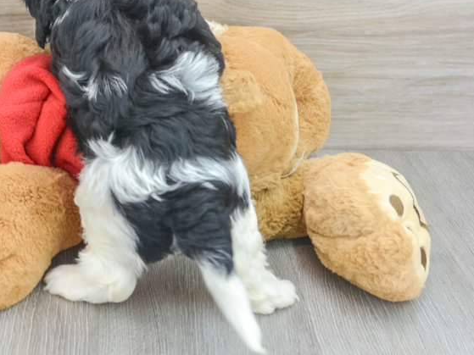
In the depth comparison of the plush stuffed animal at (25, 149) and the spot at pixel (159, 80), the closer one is the spot at pixel (159, 80).
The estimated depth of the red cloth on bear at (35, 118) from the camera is 68 centimetres.
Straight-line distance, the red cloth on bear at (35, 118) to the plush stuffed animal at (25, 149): 3 centimetres.
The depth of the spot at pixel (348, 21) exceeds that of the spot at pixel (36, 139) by 15 centimetres.
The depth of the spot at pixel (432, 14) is 83 centimetres.
